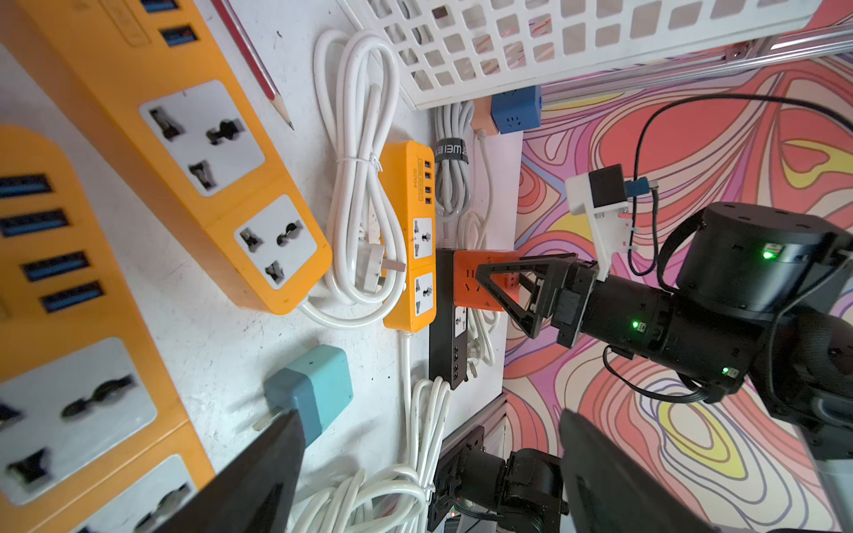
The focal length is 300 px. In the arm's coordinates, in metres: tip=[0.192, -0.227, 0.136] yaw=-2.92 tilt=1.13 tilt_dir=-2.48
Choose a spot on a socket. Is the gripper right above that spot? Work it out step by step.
Socket: at (193, 119)
Going straight down, the gripper lands at: (213, 359)
Offset right in the image ≈ -0.017 m
Offset up in the image ≈ 0.102 m
Image right, in the arm's axes = (cos(yaw), sin(yaw)) = (cos(-2.92), sin(-2.92)) = (-0.976, -0.220)
Image up, in the arm's axes = (-sin(yaw), cos(yaw)) = (0.220, -0.976)
Move = offset right · image right + offset up · image up = -0.017 · (-0.976, -0.220) + 0.102 · (0.220, -0.976) = (0.039, -0.096) m
Goal = tip + move = (0.192, -0.227) + (0.039, -0.096) = (0.231, -0.323) m
Distance to move = √(0.039² + (-0.096)²) = 0.104 m
Lined up (within 0.02 m)? 0.104 ≥ 0.02, so no
